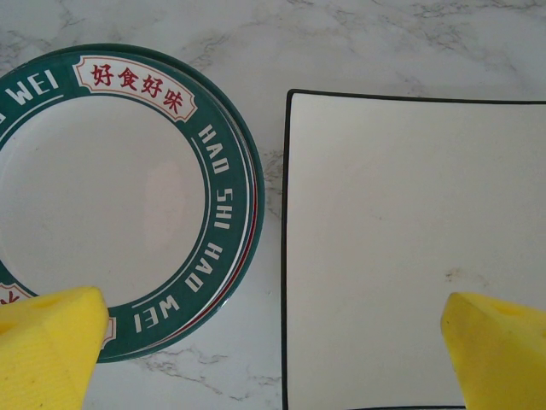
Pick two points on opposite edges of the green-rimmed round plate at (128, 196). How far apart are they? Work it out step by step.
True span ≈ 18.7 cm
Edges: (132, 46), (132, 358)
Span in the image = 358 - 46 = 312 px
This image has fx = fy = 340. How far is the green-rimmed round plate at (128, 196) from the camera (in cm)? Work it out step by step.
Depth = focal length · true span / span in the image = 340 · 18.7 / 312 = 20.4 cm
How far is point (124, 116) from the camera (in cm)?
21.2
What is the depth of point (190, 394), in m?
0.226
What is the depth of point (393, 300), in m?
0.239
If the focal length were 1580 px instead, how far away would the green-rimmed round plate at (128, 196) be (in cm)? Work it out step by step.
Depth = focal length · true span / span in the image = 1580 · 18.7 / 312 = 94.7 cm
